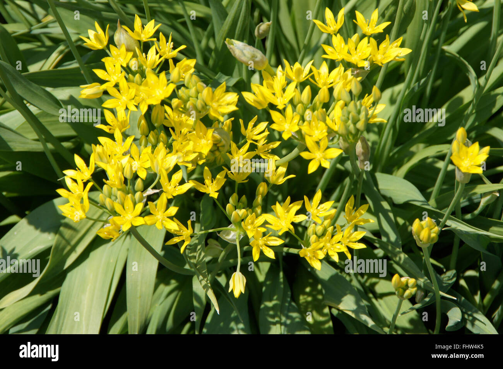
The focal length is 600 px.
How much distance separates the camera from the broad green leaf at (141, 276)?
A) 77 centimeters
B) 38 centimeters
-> B
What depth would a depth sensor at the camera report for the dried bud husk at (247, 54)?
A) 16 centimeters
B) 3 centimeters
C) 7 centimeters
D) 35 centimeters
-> D
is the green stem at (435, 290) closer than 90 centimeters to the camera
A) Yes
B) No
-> A
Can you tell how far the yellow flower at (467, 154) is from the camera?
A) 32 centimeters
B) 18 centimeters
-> A
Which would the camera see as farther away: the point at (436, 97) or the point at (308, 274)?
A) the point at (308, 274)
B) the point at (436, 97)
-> B
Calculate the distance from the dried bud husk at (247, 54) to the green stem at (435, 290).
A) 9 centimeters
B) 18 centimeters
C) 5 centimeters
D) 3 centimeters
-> B
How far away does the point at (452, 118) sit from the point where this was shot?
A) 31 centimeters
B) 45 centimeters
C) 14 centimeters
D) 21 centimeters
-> B
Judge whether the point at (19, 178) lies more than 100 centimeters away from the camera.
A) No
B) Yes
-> A
